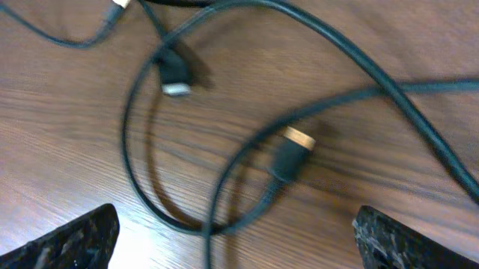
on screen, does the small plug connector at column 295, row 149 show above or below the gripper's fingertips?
above
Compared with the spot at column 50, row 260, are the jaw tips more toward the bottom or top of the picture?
top
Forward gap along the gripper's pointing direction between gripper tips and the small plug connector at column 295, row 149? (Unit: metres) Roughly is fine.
0.04 metres
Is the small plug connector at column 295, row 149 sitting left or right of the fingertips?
right
